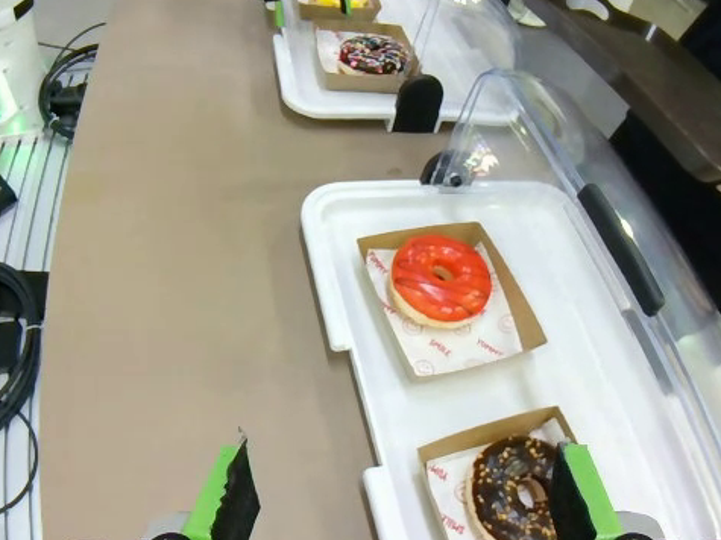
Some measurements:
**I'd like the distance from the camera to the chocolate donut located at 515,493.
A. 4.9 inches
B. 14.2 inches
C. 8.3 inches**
B. 14.2 inches

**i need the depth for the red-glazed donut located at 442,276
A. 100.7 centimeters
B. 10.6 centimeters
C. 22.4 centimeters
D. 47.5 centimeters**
D. 47.5 centimeters

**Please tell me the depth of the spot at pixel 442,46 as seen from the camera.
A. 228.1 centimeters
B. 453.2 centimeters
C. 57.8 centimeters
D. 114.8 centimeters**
C. 57.8 centimeters

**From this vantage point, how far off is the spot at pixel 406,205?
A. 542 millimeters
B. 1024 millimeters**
A. 542 millimeters

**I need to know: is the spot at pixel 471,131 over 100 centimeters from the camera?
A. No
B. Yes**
A. No

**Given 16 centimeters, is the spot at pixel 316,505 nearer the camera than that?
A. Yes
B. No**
B. No

